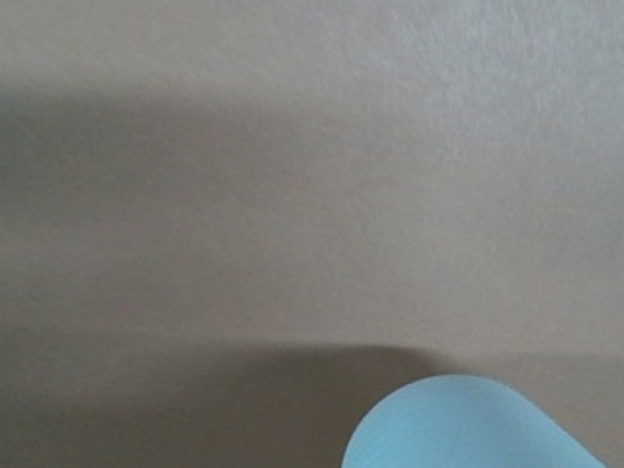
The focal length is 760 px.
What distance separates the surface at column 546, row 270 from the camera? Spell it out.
Two hundred ten millimetres
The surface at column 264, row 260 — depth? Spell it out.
Two hundred eight millimetres
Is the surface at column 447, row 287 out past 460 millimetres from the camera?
No
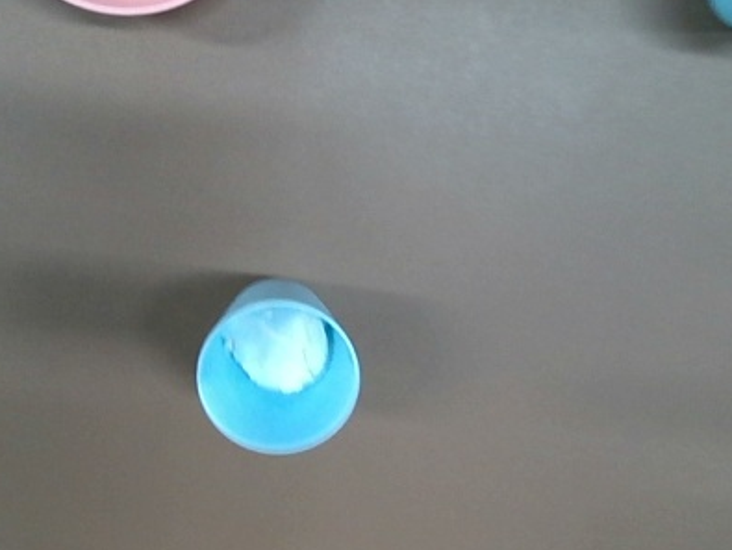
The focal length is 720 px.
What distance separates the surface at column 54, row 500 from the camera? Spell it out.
Four hundred twenty-seven millimetres
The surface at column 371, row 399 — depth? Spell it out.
Four hundred twenty-six millimetres
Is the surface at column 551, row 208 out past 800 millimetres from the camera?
No
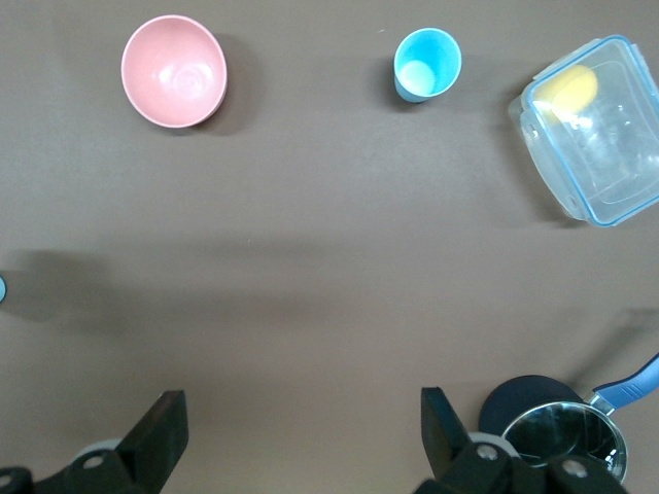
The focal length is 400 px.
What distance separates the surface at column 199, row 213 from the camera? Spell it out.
Five hundred seventy-two millimetres
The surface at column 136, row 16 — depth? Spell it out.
Five hundred thirty-eight millimetres
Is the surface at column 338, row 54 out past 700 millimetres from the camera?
No
